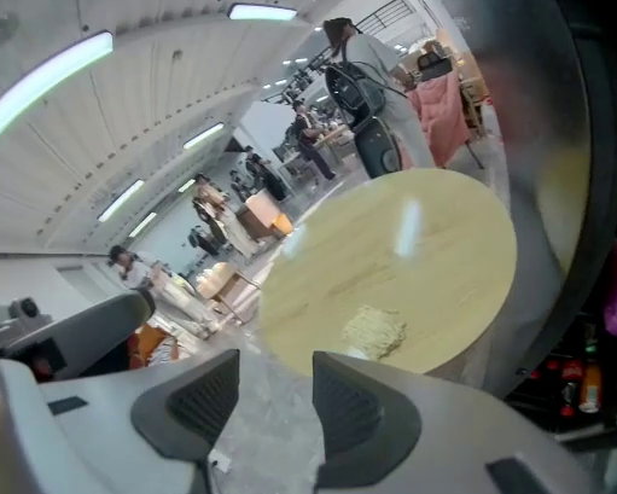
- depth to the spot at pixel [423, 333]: 198 mm.
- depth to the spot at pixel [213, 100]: 2786 mm.
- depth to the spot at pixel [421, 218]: 341 mm.
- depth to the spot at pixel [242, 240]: 2924 mm.
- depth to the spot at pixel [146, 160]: 2573 mm.
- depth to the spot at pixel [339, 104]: 1090 mm.
